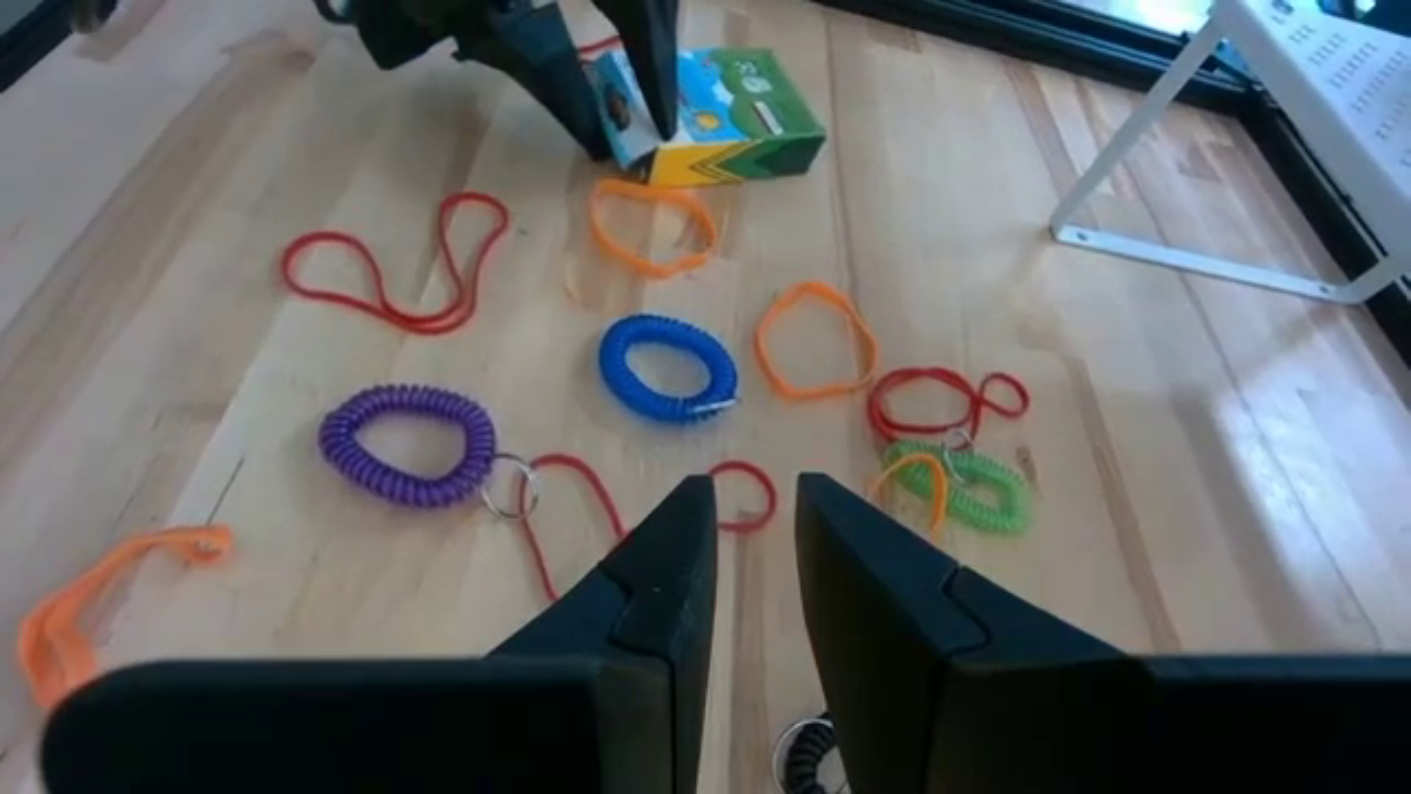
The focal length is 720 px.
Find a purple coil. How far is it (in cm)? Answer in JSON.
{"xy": [419, 492], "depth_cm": 22.6}
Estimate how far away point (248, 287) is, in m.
0.266
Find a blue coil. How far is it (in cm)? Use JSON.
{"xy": [644, 329], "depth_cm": 29.3}
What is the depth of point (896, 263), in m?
0.363
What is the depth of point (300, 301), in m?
0.269
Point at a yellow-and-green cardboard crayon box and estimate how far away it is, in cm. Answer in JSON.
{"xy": [746, 135], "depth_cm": 34.8}
